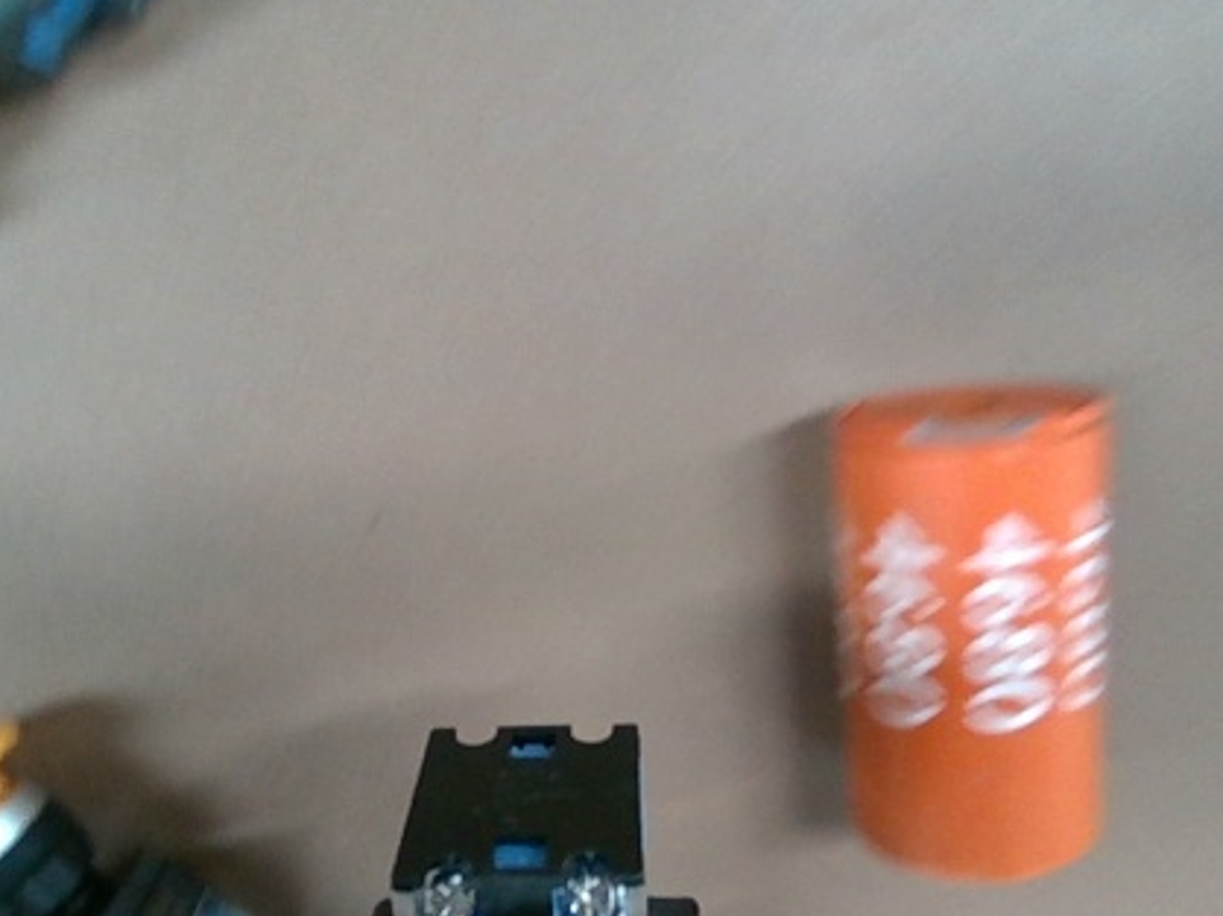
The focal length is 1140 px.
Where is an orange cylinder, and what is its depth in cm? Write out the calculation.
Location: (972, 522)
Endpoints: (841, 632), (1107, 632)
Apparent size = 1107 − 841 = 266 px
Physical size ≈ 4.5 cm
Distance = focal length × physical size / apparent size = 1140 × 4.5 / 266 = 19.3 cm
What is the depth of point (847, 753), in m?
0.232
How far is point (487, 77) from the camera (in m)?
0.195
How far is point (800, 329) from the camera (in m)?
0.210
